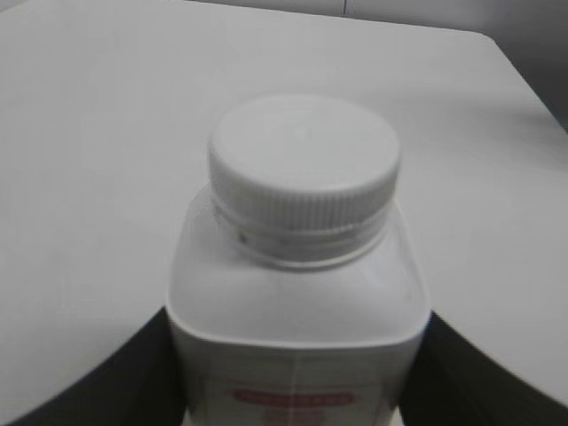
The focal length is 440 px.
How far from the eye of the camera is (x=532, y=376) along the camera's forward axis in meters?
0.194

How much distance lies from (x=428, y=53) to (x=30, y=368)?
482 millimetres

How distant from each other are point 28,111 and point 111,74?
85 millimetres

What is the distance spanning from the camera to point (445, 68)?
472mm

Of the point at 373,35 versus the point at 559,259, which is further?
the point at 373,35

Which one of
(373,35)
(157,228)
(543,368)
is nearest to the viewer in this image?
(543,368)

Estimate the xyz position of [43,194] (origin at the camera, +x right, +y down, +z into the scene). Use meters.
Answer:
(-0.142, -0.002, 0.259)

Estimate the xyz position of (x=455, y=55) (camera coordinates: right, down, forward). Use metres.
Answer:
(0.197, -0.164, 0.505)

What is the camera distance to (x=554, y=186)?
31.5cm

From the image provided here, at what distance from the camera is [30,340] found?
18.6 centimetres

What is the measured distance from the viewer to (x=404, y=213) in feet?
0.904

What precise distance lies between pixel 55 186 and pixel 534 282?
0.919 feet

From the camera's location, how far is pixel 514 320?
0.218m

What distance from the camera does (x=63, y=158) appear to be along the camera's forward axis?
0.947ft

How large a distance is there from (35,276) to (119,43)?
30.9 centimetres

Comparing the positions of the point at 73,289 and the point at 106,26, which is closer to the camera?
the point at 73,289

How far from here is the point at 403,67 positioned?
464mm

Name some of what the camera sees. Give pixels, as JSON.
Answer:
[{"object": "cap", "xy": [304, 169]}]
